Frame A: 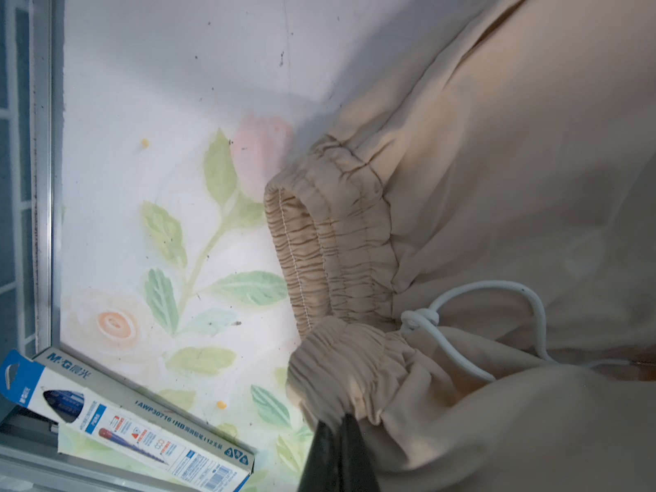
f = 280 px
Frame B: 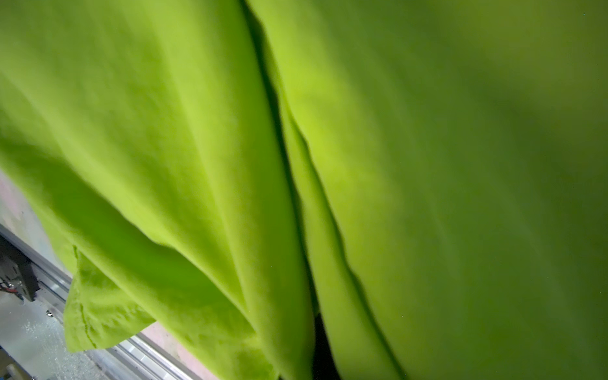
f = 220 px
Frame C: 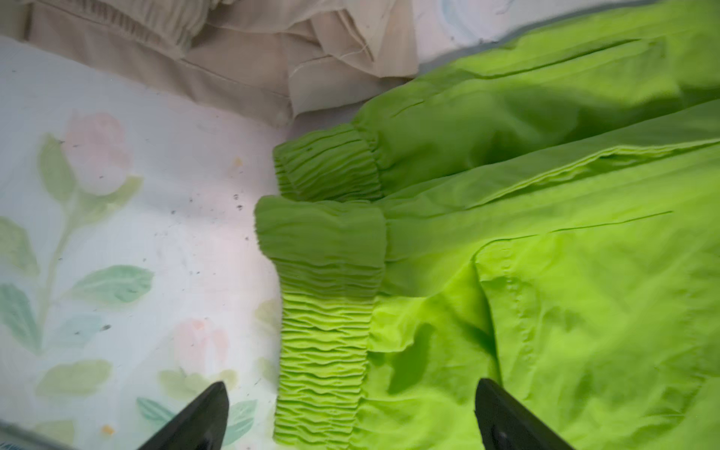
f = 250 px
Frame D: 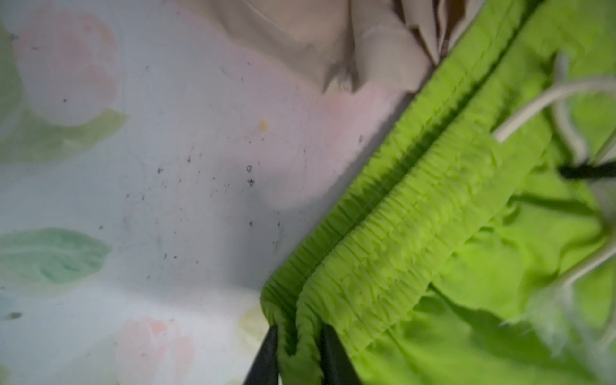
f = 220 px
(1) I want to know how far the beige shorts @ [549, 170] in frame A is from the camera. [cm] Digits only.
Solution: 15.3
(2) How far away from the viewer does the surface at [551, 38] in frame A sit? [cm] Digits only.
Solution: 14.0
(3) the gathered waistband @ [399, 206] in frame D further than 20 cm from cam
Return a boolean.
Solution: false
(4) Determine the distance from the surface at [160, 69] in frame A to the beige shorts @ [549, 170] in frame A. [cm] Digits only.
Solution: 21.8
